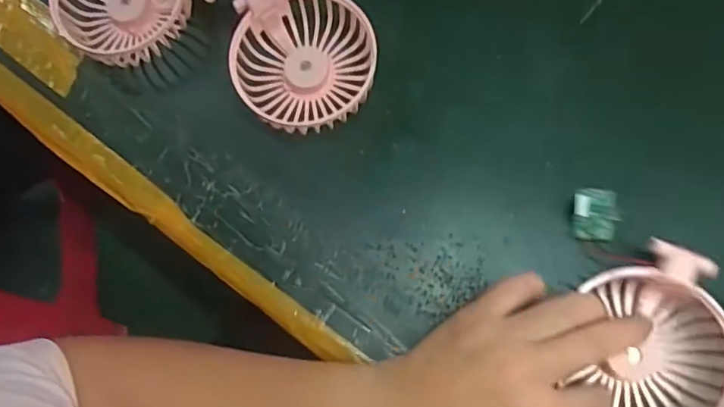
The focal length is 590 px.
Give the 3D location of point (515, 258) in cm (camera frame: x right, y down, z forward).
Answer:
(9.1, 3.4, 36.0)

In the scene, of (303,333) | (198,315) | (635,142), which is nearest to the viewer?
(303,333)

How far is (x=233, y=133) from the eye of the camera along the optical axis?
0.383m

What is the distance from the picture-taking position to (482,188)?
37.0 cm

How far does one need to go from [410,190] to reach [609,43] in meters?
0.186

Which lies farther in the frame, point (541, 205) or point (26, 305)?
point (26, 305)

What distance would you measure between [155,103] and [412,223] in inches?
7.56

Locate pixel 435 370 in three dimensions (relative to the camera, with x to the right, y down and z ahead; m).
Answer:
(0.036, 0.084, 0.297)

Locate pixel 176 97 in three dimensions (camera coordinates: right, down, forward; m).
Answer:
(-0.128, -0.073, 0.398)

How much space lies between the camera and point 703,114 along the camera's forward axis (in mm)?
413

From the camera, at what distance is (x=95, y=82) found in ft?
1.313

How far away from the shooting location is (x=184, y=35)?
0.400 meters

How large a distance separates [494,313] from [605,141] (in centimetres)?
19.1

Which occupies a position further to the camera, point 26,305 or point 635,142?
point 26,305

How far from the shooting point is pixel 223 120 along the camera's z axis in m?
0.386

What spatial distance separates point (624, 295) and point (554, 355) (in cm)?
8.0

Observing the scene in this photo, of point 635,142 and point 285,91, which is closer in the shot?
point 285,91

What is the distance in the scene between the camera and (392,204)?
0.370 m

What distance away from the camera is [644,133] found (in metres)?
0.425

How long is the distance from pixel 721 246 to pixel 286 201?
11.16 inches

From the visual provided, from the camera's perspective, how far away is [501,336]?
0.968 ft

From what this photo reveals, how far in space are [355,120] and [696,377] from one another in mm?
243

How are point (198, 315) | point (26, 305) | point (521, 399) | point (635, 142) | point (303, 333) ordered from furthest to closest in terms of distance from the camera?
point (198, 315), point (26, 305), point (635, 142), point (303, 333), point (521, 399)
